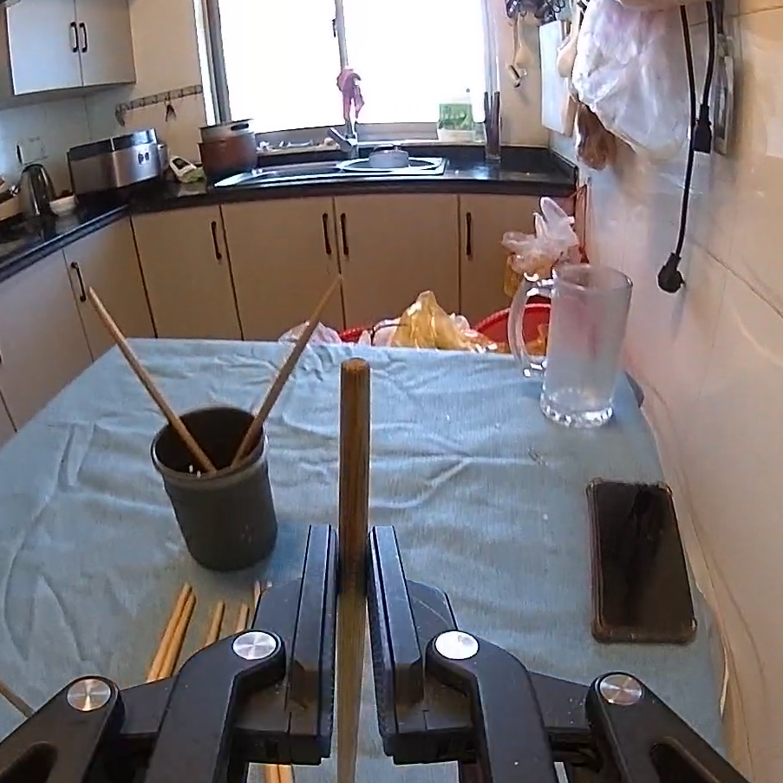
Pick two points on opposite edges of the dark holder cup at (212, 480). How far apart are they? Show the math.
Real size ≈ 12.3 cm
Edge pixels: (203, 409), (225, 570)
Size in pixels = √((225 - 203)² + (570 - 409)²) = 162 px
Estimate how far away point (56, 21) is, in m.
1.321
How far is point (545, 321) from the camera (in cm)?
98.1
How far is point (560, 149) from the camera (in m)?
1.469
